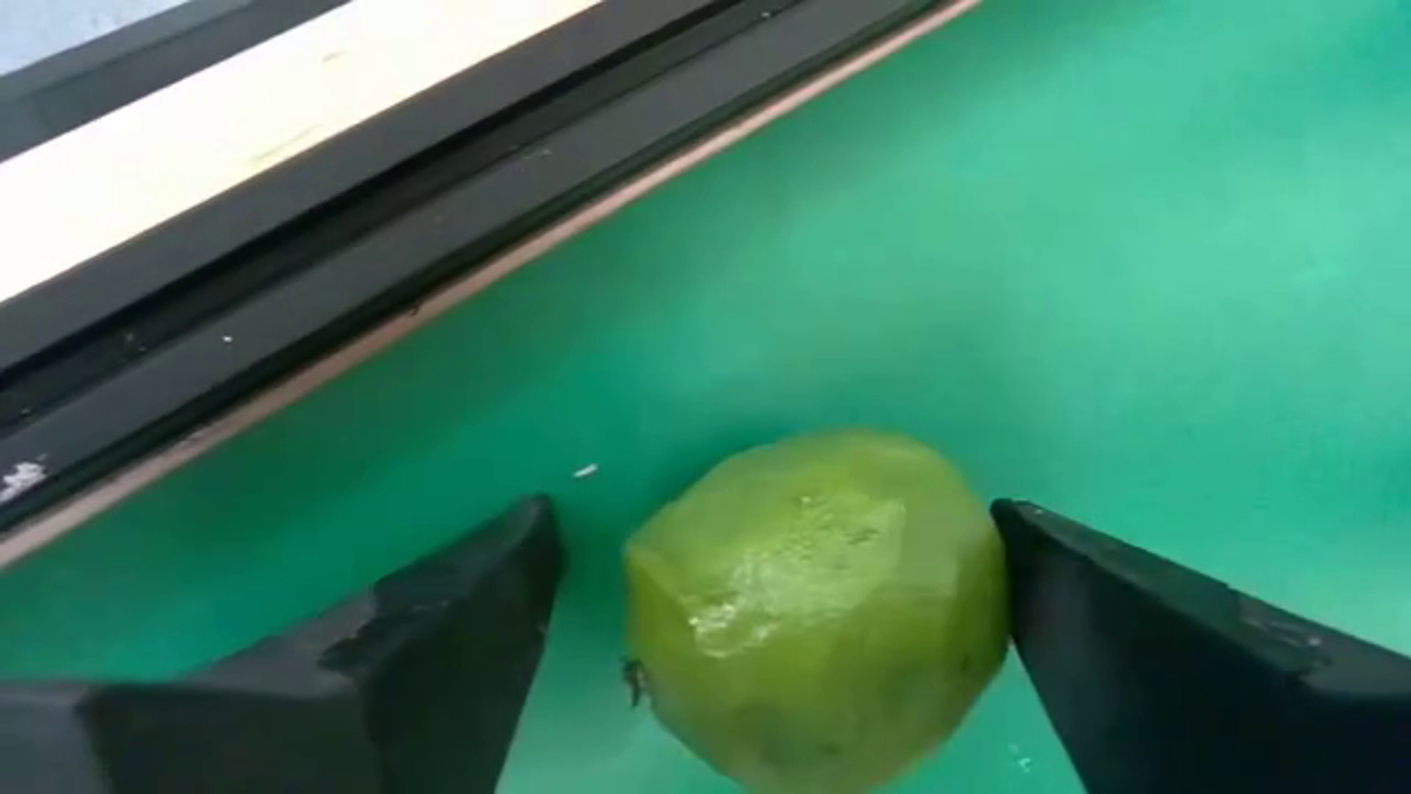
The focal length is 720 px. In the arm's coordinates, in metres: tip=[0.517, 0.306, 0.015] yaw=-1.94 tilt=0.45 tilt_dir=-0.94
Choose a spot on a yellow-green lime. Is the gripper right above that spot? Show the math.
Yellow-green lime: at (816, 607)
Spot straight below the gripper: (777, 528)
Error right in the image: about -0.005 m (as if seen from straight overhead; perspective puts the point's pixel right of the landing spot)
Error up in the image: about -0.005 m
Image right, in the arm's axes = (cos(yaw), sin(yaw)) = (cos(-1.94), sin(-1.94)) = (-0.361, -0.933)
Image up, in the arm's axes = (-sin(yaw), cos(yaw)) = (0.933, -0.361)
Move = error right * image right + error up * image up = -0.005 * (-0.361, -0.933) + (-0.005) * (0.933, -0.361) = (-0.003, 0.006) m
Goal = tip + move = (0.517, 0.306) + (-0.003, 0.006) = (0.514, 0.312) m
Distance to move = sqrt((-0.003)^2 + 0.006^2) = 0.007 m
Lined up (within 0.02 m)? 0.007 < 0.02, so yes
